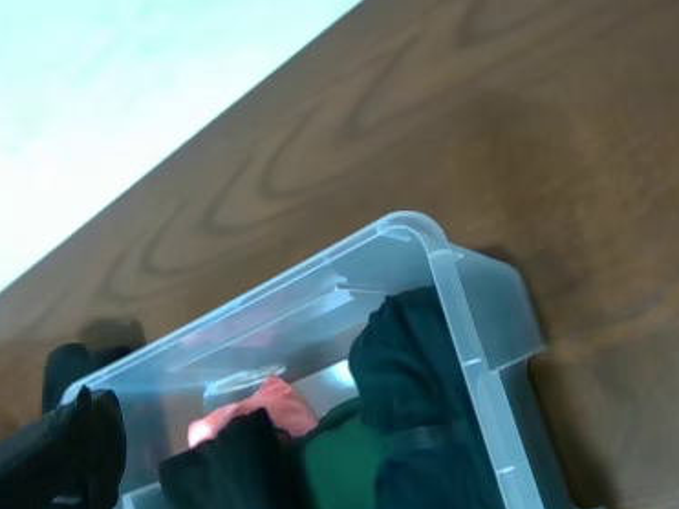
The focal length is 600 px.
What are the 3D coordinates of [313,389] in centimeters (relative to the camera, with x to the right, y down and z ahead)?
(-2.0, 11.4, 51.8)

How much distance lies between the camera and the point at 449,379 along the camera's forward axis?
379 millimetres

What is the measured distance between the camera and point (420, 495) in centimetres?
36.6

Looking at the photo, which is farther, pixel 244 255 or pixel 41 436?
pixel 244 255

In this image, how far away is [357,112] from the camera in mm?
518

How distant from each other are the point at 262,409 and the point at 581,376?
0.247m

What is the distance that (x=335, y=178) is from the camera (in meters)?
0.531

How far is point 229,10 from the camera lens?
0.508 metres

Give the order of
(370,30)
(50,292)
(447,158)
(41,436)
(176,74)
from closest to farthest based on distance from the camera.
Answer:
(41,436) < (447,158) < (370,30) < (176,74) < (50,292)

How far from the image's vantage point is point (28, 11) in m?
0.473

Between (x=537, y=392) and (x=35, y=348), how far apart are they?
72.3 centimetres

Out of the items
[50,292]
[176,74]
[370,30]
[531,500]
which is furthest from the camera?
[50,292]

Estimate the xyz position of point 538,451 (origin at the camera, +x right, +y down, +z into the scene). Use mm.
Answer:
(125, 123, 365)

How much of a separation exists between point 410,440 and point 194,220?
1.230ft

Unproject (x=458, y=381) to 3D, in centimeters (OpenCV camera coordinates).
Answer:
(7.6, 8.0, 37.5)

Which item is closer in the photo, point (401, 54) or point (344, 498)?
point (344, 498)

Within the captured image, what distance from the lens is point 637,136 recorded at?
1.181ft

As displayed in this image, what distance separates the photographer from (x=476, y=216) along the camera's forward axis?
435mm

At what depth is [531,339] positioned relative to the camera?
0.390 m

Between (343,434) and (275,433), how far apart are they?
0.238 ft

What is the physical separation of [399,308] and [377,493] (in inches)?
4.69

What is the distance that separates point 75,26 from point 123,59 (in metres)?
0.050

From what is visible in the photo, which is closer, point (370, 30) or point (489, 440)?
point (489, 440)
